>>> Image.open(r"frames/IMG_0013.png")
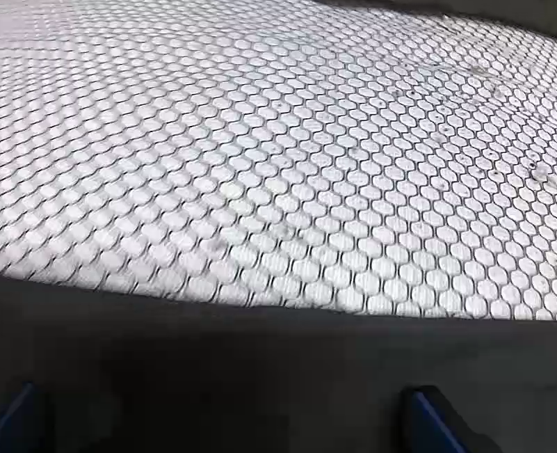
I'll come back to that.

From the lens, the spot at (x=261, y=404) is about 10.3 cm away.
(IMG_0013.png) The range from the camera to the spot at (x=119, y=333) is 11.2 cm.
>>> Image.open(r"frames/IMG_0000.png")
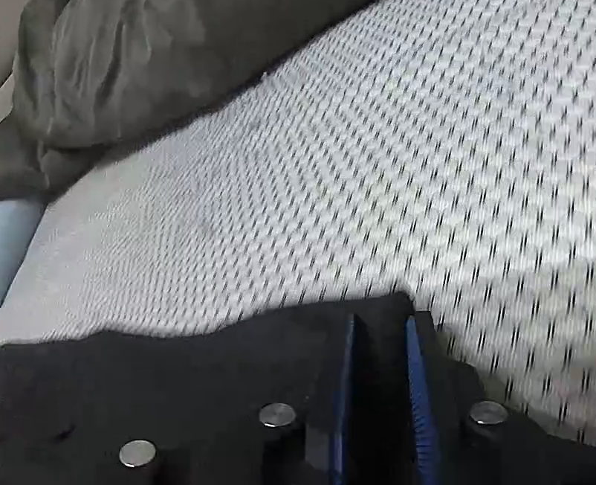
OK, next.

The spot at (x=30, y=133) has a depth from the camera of 59.8 cm.
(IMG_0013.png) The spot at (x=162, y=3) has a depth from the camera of 26.0 cm.
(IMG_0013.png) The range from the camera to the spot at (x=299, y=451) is 9.6 cm.
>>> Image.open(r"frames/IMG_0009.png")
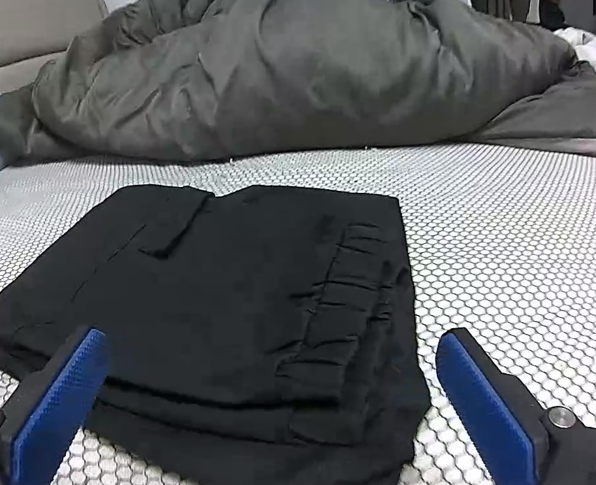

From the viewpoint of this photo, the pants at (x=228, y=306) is 26.6 cm away.
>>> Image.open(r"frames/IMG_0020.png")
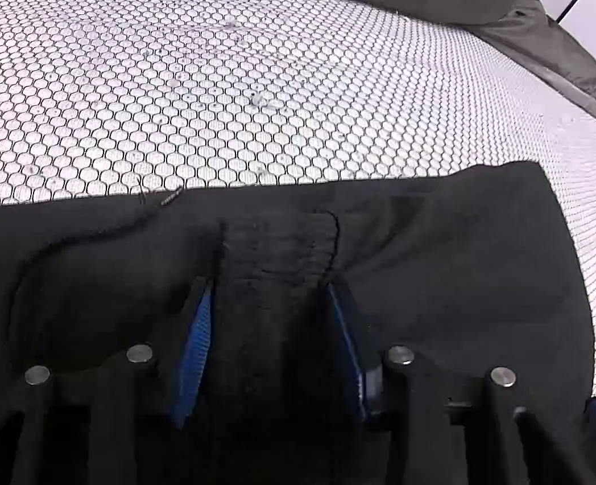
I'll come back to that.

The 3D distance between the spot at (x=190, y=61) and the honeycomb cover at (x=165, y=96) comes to 3.8 cm.
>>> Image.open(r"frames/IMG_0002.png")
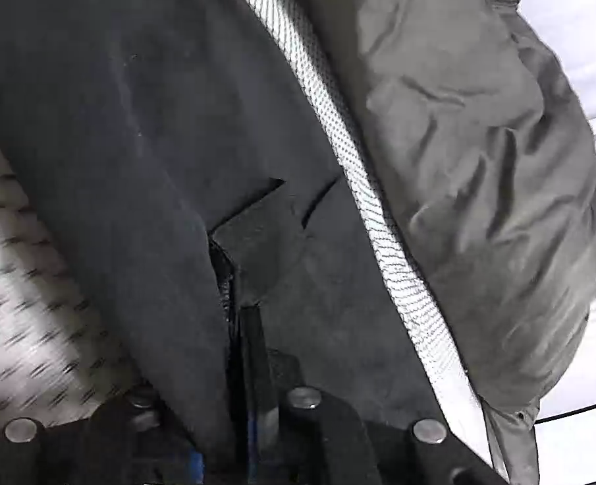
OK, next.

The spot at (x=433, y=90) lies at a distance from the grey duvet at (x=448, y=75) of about 3.0 cm.
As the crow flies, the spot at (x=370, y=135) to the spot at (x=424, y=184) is 7.0 cm.
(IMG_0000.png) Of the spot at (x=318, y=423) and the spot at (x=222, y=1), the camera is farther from the spot at (x=222, y=1).
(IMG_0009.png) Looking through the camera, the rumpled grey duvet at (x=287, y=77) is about 56.2 cm away.
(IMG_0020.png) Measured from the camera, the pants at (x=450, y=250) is 16.9 cm away.
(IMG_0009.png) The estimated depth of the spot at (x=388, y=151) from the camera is 58.7 cm.
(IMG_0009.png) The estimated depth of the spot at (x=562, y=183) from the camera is 44.6 cm.
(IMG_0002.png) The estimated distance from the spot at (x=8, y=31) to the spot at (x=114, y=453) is 11.8 cm.
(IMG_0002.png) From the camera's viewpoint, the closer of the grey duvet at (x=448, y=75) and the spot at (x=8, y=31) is the spot at (x=8, y=31).
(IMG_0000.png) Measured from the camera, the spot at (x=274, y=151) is 28.2 cm away.
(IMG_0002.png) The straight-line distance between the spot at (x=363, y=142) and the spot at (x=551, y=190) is 23.8 cm.
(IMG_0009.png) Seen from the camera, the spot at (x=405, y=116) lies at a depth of 56.5 cm.
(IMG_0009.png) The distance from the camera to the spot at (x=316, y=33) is 56.0 cm.
